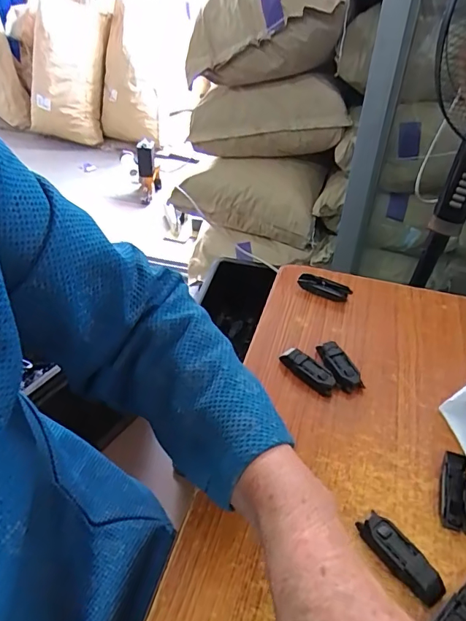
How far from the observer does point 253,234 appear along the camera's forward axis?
1418mm

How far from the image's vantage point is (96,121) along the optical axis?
2285 mm

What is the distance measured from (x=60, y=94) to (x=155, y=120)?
1.549ft

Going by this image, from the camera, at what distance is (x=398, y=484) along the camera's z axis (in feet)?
1.22

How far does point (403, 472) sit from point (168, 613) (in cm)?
21.2

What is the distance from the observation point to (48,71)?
7.191 feet

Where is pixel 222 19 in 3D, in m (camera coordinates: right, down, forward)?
(-0.025, -0.707, 1.101)

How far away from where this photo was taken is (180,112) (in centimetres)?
233.7

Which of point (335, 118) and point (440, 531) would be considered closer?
point (440, 531)

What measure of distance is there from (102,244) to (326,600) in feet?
0.77

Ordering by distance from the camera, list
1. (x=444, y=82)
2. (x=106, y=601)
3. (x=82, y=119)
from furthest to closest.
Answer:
(x=82, y=119) > (x=444, y=82) > (x=106, y=601)

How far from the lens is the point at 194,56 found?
1146mm

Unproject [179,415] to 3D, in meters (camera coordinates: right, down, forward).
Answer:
(-0.035, 0.069, 0.298)

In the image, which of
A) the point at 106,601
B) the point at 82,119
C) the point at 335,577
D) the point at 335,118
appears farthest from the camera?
the point at 82,119

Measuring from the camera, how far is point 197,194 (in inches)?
50.22

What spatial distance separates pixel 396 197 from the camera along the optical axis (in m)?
1.23

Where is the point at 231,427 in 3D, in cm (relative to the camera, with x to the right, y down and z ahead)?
(0.0, 7.1, 27.4)

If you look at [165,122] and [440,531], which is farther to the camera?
[165,122]

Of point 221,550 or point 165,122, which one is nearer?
point 221,550

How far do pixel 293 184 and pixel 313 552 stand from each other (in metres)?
1.18

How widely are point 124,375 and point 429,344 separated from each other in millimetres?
338

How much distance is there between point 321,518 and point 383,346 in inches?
11.53

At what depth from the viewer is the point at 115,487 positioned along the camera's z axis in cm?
44.1
